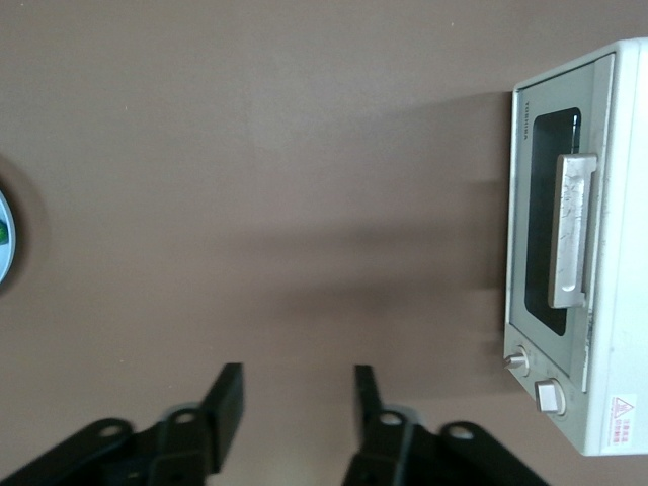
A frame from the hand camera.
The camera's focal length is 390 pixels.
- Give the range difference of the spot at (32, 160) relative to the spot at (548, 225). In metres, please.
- 0.100 m
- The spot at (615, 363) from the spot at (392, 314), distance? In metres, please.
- 0.264 m
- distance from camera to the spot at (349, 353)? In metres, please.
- 0.560 m
